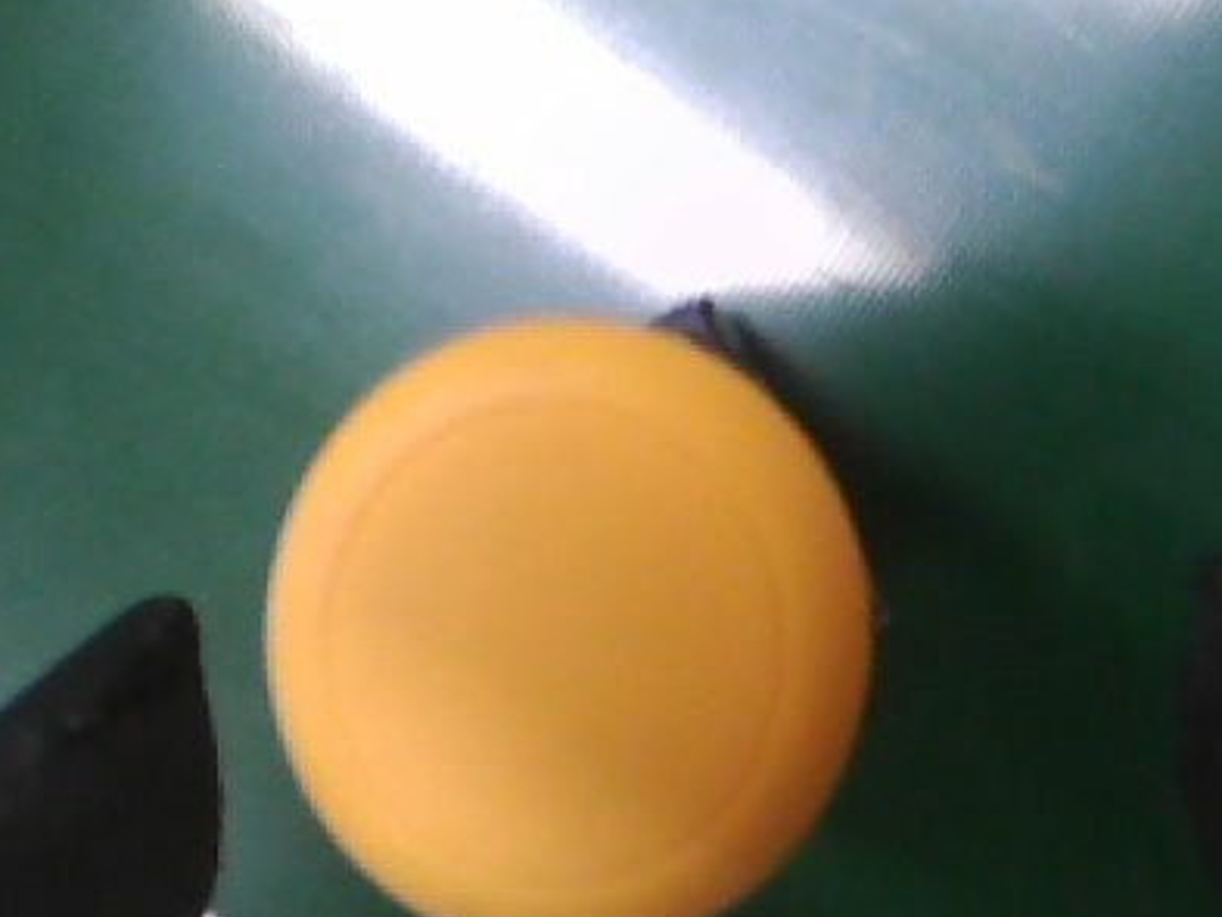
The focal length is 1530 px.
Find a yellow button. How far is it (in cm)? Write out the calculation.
Position in the image: (573, 629)
Endpoints: (268, 637), (875, 637)
Span in the image = 875 - 268 = 607 px
Physical span ~ 4.1 cm
Distance = focal length * physical span / span in the image = 1530 * 4.1 / 607 = 10.3 cm
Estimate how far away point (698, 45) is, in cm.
17.1
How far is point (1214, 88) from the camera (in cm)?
16.4
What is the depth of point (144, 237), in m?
0.176
